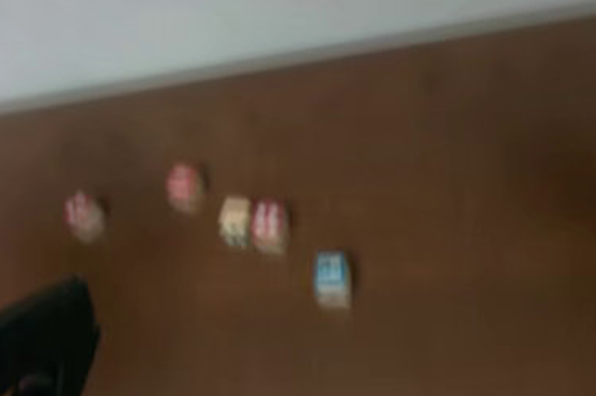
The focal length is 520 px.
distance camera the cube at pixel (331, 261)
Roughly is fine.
20 in from the camera.
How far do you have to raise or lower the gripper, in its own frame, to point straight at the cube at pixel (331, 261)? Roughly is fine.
Move the gripper 10 in down.
